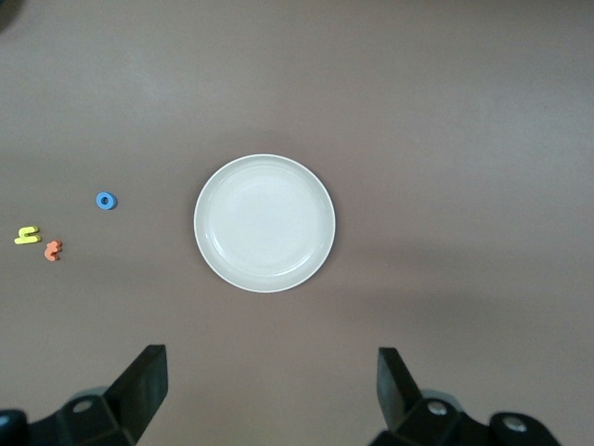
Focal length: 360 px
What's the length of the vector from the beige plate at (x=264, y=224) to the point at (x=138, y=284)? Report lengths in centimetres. Approximately 21.8 centimetres
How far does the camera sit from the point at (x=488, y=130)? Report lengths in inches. Approximately 20.0 inches
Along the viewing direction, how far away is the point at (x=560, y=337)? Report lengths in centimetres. Approximately 56.6 centimetres
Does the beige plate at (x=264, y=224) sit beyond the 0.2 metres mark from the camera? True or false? True
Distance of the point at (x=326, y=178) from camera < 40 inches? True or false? True
